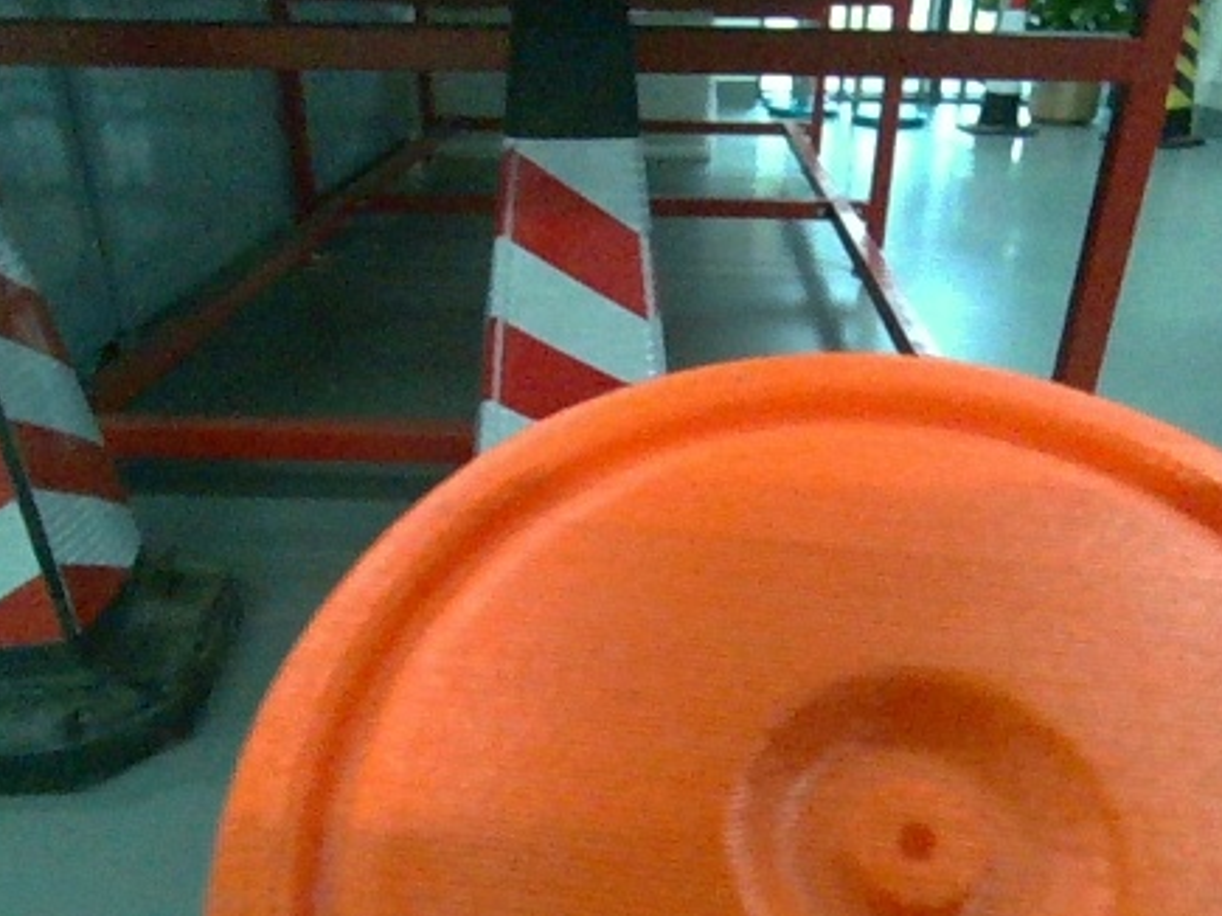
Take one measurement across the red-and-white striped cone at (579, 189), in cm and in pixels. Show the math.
Real span ≈ 11.2 cm
Edges: (501, 183), (644, 195)
Span in pixels = √((644 - 501)² + (195 - 183)²) = 144 px
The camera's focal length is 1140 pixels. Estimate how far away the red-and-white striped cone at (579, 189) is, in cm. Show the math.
Distance from the camera = focal length · real span / span in pixels = 1140 · 11.2 / 144 = 88.7 cm
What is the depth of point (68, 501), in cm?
100.1
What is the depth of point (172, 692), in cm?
102.4
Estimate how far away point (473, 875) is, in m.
0.078
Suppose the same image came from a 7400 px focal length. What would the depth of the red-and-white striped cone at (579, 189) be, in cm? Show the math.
Distance from the camera = focal length · real span / span in pixels = 7400 · 11.2 / 144 = 575.6 cm
